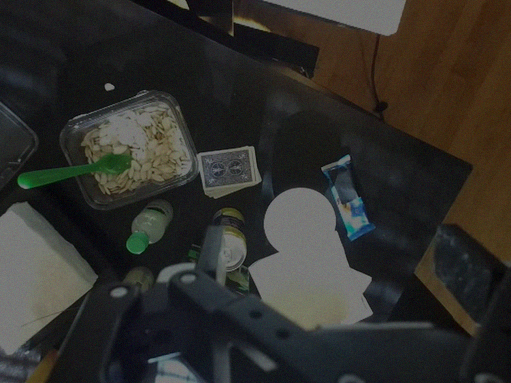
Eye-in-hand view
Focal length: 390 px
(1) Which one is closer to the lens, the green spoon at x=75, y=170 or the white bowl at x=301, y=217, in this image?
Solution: the green spoon
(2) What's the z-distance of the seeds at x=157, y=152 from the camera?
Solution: 59.9 cm
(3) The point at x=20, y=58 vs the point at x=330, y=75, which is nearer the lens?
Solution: the point at x=20, y=58
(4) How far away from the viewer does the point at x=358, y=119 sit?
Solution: 65.3 cm
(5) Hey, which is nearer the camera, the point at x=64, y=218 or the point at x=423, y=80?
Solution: the point at x=64, y=218
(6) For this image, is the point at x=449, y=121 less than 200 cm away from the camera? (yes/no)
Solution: yes
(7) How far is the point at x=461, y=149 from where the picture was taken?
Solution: 150.3 cm
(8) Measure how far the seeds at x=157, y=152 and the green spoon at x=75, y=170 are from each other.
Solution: 12.0 cm
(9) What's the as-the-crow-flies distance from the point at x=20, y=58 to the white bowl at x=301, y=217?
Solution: 50.4 cm
